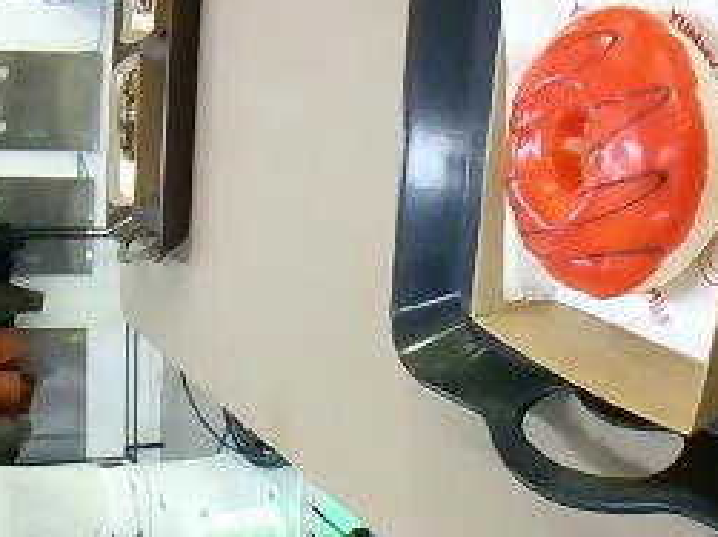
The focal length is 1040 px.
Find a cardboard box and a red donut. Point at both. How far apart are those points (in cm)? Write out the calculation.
Cardboard box: at (665, 387), depth ~ 31.4 cm
Red donut: at (619, 127), depth ~ 30.0 cm
Offset in the image plane ~ 8.0 cm
Depth offset = 31.4 - 30.0 = 1.4 cm
Total distance = sqrt(offset in the image plane**2 + depth offset**2) = sqrt(8.0**2 + 1.4**2) = 8.1 cm
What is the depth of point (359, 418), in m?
0.593
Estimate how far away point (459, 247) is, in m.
0.459
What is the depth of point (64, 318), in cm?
441.9
